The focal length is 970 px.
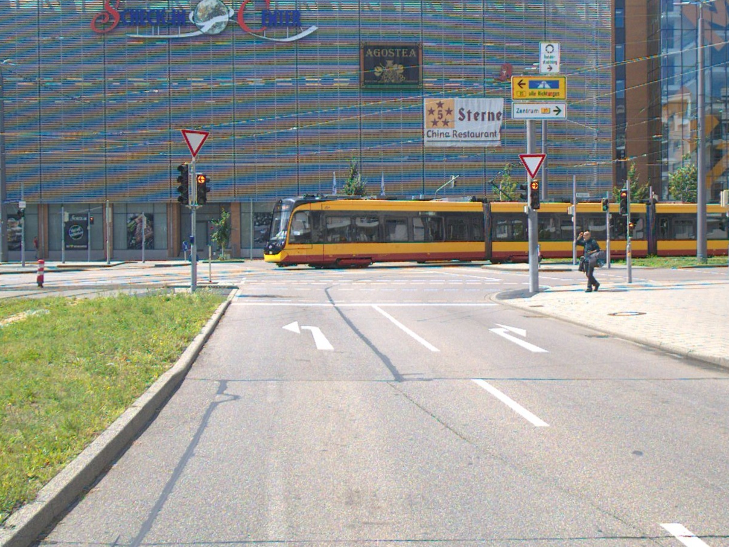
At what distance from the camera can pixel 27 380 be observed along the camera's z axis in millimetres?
10121

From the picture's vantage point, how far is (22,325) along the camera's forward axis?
16314 millimetres

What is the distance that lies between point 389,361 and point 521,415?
4.29 metres

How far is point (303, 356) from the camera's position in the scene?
13167mm

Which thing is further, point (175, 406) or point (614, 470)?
point (175, 406)

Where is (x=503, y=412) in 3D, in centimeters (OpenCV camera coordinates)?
(129, 123, 905)

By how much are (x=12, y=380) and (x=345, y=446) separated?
14.3ft

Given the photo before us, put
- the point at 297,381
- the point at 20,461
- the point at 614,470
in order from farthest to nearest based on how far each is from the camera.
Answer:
1. the point at 297,381
2. the point at 614,470
3. the point at 20,461

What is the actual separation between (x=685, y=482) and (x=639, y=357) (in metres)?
7.45

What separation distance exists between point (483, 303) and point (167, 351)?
1350 centimetres

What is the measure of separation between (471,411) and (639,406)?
1.73 m

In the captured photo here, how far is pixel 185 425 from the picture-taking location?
8.28 meters

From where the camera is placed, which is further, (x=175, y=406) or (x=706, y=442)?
(x=175, y=406)

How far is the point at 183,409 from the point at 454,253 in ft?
146

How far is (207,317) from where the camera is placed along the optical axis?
18091 millimetres

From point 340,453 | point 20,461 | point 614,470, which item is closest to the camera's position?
point 20,461

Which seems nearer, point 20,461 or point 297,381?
point 20,461

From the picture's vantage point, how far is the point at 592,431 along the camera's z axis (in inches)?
319

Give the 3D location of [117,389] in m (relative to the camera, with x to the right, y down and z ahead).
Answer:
(-2.29, 1.02, 9.10)

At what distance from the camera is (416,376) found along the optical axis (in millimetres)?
11447

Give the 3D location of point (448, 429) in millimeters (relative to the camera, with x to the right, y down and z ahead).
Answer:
(706, 1256, 8251)

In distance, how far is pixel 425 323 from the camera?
62.1ft

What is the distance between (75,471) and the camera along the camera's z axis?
606 cm
